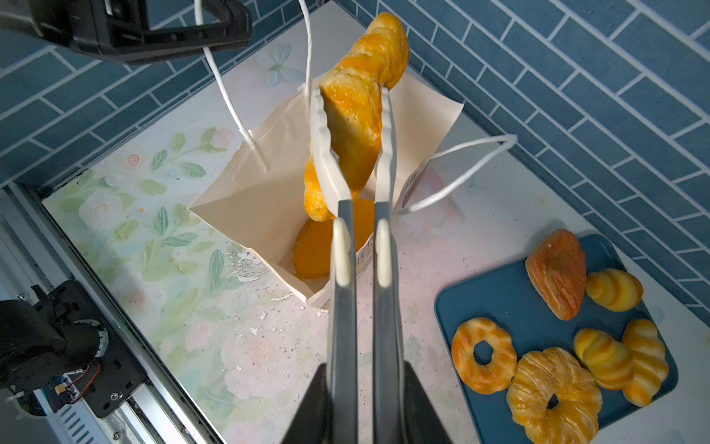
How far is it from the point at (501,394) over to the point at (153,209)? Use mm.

674 mm

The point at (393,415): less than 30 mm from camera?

no

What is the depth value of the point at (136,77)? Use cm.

47.5 cm

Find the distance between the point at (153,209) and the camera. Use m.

0.449 m

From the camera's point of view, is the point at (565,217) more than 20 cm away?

yes

